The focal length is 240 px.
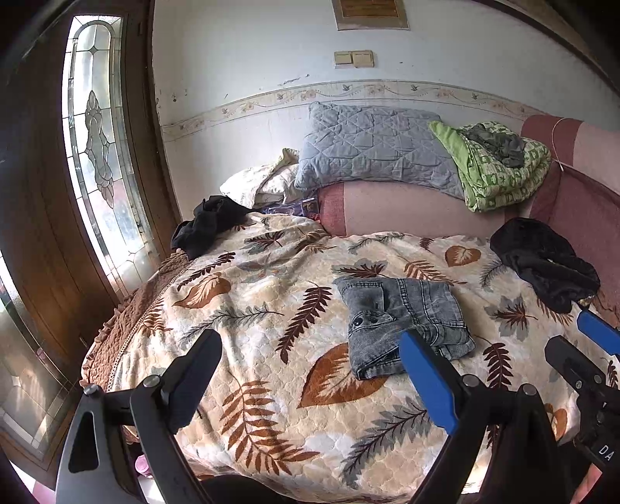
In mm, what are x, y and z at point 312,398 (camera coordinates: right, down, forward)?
(5, 195, 315)

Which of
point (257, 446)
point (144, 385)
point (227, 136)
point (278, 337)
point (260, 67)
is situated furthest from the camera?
point (227, 136)

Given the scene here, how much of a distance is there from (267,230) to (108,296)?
2.590 feet

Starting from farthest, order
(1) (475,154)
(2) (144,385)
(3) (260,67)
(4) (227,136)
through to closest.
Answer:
1. (4) (227,136)
2. (3) (260,67)
3. (1) (475,154)
4. (2) (144,385)

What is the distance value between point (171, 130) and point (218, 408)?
1.416 meters

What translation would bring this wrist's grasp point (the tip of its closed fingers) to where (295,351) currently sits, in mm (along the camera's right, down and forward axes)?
(-24, 114, 272)

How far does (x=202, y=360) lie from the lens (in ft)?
0.305

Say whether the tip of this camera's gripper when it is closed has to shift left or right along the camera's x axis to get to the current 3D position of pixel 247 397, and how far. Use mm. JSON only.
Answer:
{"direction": "left", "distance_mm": 95}

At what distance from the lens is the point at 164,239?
1.139 meters

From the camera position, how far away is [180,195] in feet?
4.079

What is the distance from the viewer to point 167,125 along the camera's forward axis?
1.027 m

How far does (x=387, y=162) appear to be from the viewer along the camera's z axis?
2.297ft

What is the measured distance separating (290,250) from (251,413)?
48.8 cm

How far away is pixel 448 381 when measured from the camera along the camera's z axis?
0.069 meters

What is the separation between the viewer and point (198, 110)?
3.179 feet

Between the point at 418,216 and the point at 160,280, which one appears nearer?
the point at 160,280

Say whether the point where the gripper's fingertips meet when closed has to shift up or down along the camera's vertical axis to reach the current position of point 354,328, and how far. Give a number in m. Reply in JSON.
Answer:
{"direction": "down", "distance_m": 0.060}

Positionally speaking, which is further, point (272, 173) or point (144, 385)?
point (272, 173)

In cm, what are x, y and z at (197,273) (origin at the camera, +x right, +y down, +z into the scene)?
(-33.1, 2.1, 65.5)

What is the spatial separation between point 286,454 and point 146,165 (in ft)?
4.348

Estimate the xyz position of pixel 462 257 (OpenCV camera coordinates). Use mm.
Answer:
(459, -29, 602)

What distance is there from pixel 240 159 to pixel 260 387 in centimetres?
108.0

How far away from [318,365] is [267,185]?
2.232 ft

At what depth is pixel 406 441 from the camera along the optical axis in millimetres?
236

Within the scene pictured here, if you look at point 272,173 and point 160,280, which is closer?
point 160,280

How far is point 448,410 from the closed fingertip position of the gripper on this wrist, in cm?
8.7

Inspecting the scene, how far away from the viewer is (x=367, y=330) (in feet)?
1.118
